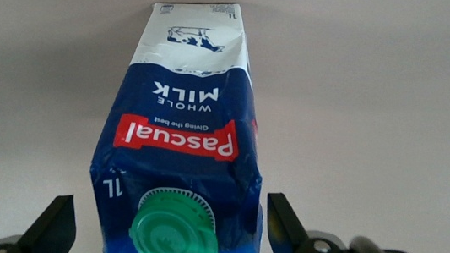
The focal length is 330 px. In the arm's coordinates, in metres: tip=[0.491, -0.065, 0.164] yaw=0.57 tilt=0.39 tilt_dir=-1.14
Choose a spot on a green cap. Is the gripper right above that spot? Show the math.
Green cap: at (172, 228)
Spot straight below the gripper: (171, 199)
Error right in the picture ≈ 0.005 m
Error up in the picture ≈ 0.025 m, ignoring height (the point only appears below the landing spot because of the viewpoint)
Picture right, in the arm's axes = (cos(yaw), sin(yaw)) = (cos(0.57), sin(0.57)) = (0.842, 0.540)
Picture up, in the arm's axes = (-sin(yaw), cos(yaw)) = (-0.540, 0.842)
Move = error right * picture right + error up * picture up = 0.005 * (0.842, 0.540) + 0.025 * (-0.540, 0.842) = (-0.009, 0.024) m
New position = tip + move = (0.491, -0.065) + (-0.009, 0.024) = (0.482, -0.041) m
Length of the move = sqrt((-0.009)^2 + 0.024^2) = 0.026 m
Lined up (within 0.02 m)? 0.026 >= 0.02, so no
